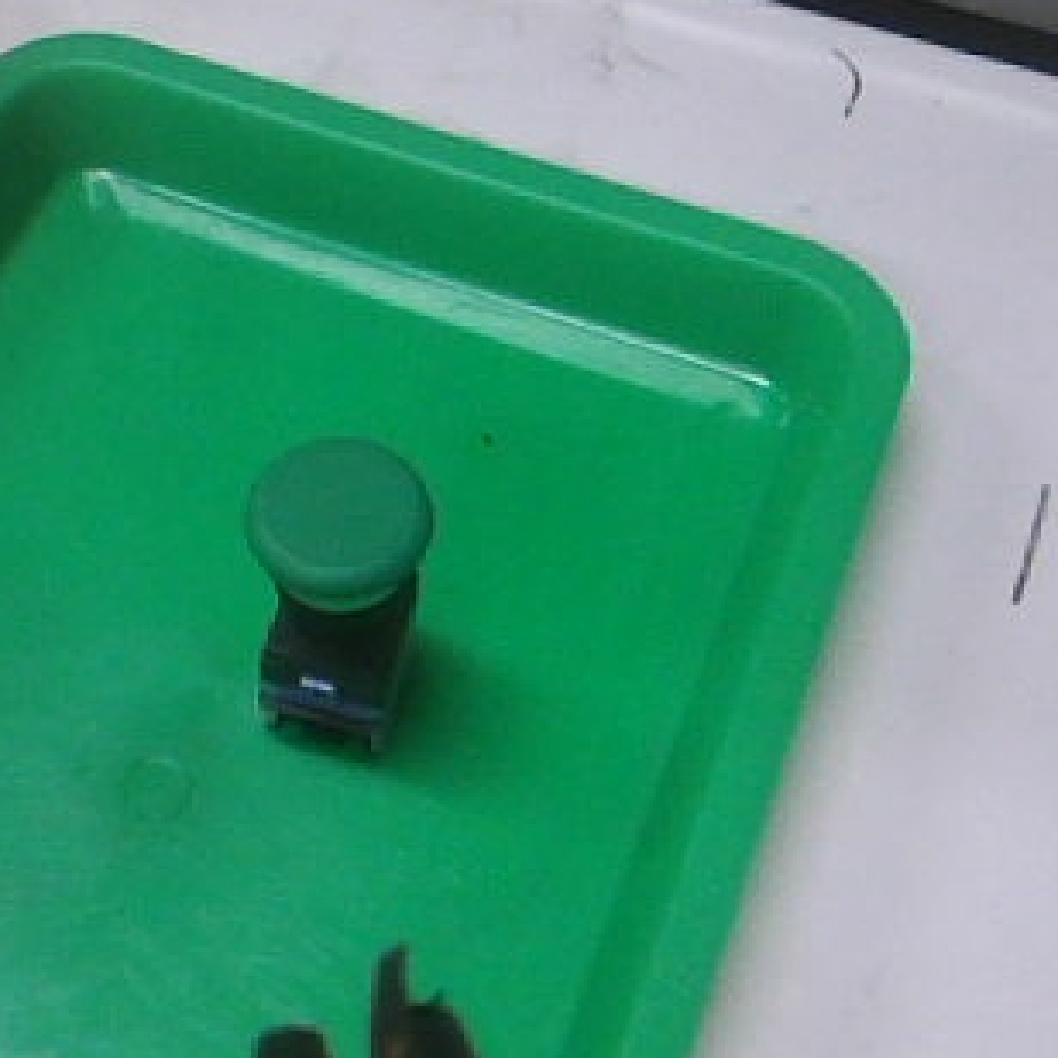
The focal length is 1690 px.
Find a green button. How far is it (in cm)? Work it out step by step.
Location: (338, 516)
Edges: (272, 572), (409, 469)
Apparent span = √((409 − 272)² + (572 − 469)²) = 171 px
True span ≈ 3.6 cm
Depth = focal length × true span / apparent span = 1690 × 3.6 / 171 = 35.6 cm
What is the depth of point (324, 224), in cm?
46.7
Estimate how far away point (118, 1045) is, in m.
0.360
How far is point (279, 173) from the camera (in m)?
0.462
